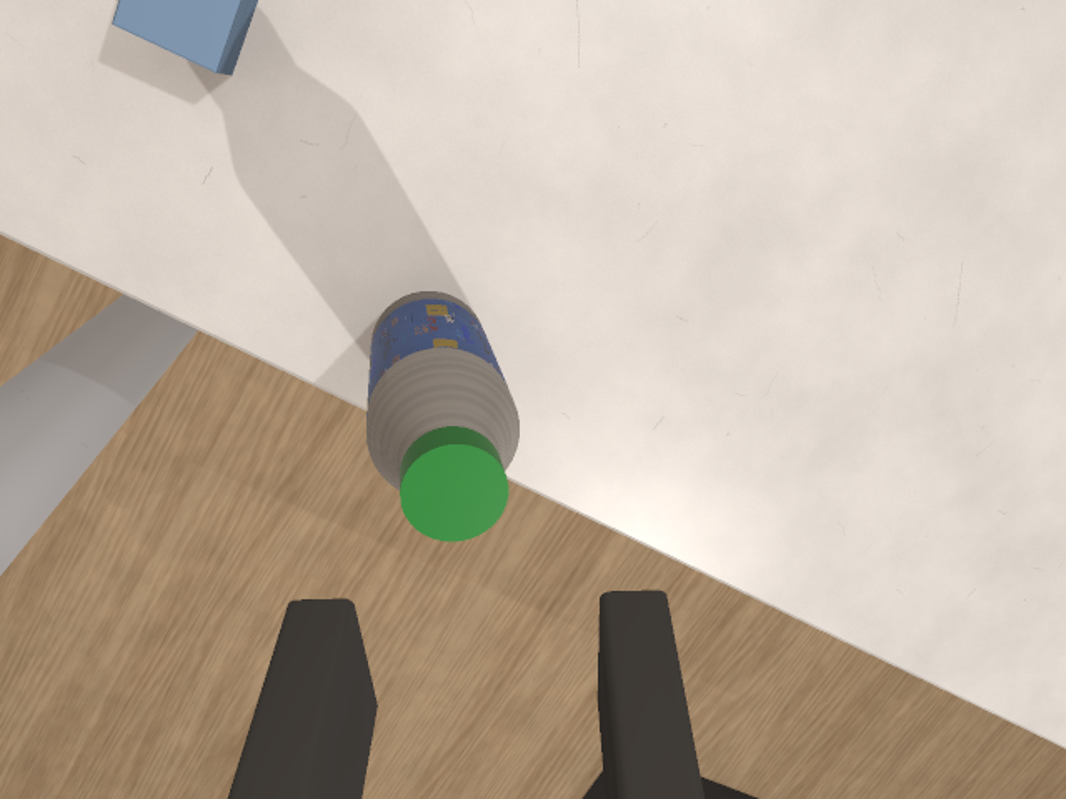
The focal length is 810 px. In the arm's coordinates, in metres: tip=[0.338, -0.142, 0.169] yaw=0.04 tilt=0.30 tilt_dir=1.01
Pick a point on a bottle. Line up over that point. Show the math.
Bottle: at (440, 416)
Where the gripper would land: (418, 288)
Offset right in the image ≈ 0.001 m
Offset up in the image ≈ -0.011 m
Image right, in the arm's axes = (cos(yaw), sin(yaw)) = (cos(0.04), sin(0.04)) = (0.999, 0.040)
Image up, in the arm's axes = (-sin(yaw), cos(yaw)) = (-0.040, 0.999)
Move = offset right × image right + offset up × image up = 0.001 × (0.999, 0.040) + (-0.011) × (-0.040, 0.999) = (0.001, -0.011) m
Goal = tip + move = (0.338, -0.142) + (0.001, -0.011) = (0.339, -0.153) m
Length of the move = √(0.001² + (-0.011)²) = 0.011 m
Lined up to begin with (within 0.02 m)? 0.011 < 0.02, so yes
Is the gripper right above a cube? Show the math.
Cube: at (190, 29)
Where the gripper would land: (418, 288)
Offset right in the image ≈ -0.069 m
Offset up in the image ≈ 0.101 m
Image right, in the arm's axes = (cos(yaw), sin(yaw)) = (cos(0.04), sin(0.04)) = (0.999, 0.040)
Image up, in the arm's axes = (-sin(yaw), cos(yaw)) = (-0.040, 0.999)
Move = offset right × image right + offset up × image up = -0.069 × (0.999, 0.040) + 0.101 × (-0.040, 0.999) = (-0.073, 0.098) m
Goal = tip + move = (0.338, -0.142) + (-0.073, 0.098) = (0.265, -0.044) m
Length of the move = √((-0.073)² + 0.098²) = 0.122 m
Lined up (within 0.02 m)? 0.122 ≥ 0.02, so no
